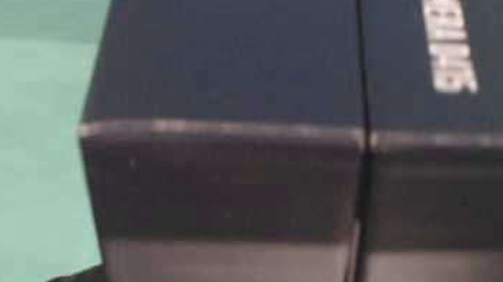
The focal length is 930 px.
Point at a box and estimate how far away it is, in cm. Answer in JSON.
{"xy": [223, 126], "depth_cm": 9.0}
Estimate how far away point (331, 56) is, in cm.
9.7
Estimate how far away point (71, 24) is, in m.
0.269
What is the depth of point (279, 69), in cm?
9.5
